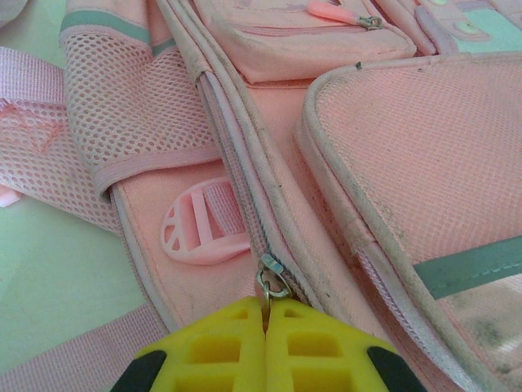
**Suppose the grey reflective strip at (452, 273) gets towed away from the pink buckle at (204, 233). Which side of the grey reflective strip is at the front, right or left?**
Right.

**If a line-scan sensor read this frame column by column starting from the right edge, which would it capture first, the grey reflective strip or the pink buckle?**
The grey reflective strip.

